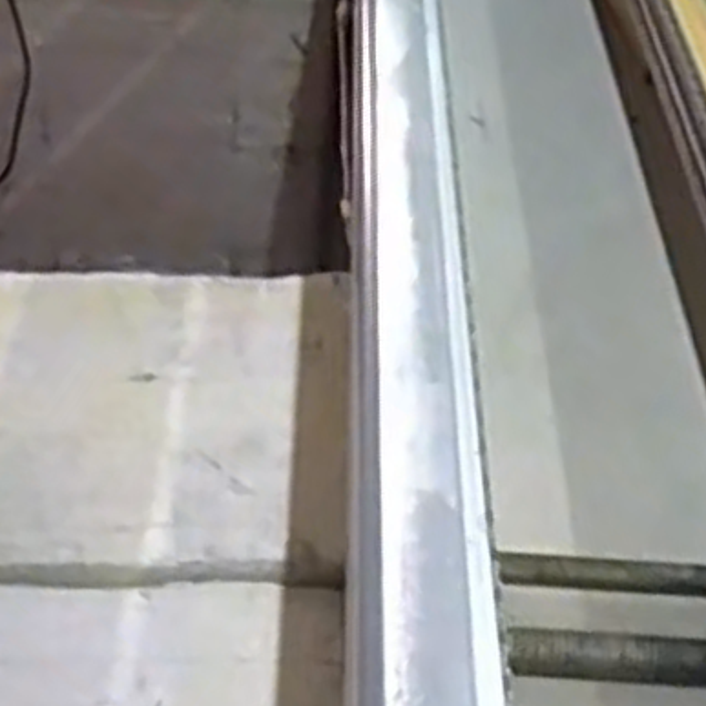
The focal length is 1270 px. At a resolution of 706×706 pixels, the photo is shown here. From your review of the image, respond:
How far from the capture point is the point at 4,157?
5.139 feet

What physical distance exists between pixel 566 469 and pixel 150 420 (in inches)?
11.81

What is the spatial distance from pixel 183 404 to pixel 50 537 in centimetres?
14.0

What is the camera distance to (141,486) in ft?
2.582

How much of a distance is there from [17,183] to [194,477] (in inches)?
37.16

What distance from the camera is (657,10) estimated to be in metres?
0.878

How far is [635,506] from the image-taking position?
652 mm

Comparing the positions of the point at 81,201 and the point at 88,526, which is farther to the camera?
the point at 81,201

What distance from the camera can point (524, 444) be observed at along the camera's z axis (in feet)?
2.184

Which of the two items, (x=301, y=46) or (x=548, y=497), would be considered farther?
(x=301, y=46)

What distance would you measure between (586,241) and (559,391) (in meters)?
0.148

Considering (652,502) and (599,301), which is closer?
(652,502)

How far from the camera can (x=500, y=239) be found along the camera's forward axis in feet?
2.652

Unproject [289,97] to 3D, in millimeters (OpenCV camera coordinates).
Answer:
(-78, -307, 1544)

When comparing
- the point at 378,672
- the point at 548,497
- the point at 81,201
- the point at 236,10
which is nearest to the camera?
the point at 378,672

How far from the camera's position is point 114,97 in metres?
1.561

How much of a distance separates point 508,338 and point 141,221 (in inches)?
41.33

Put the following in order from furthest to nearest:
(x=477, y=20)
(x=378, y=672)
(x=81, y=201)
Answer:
(x=81, y=201) → (x=477, y=20) → (x=378, y=672)

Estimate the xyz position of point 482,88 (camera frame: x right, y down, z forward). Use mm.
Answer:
(97, -200, 978)

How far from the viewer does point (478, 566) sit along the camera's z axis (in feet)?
1.498

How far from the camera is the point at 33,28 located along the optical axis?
1.492 meters

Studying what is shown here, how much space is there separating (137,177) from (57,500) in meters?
0.940

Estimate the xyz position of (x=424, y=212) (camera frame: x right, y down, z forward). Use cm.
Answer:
(3.4, -6.7, 61.7)
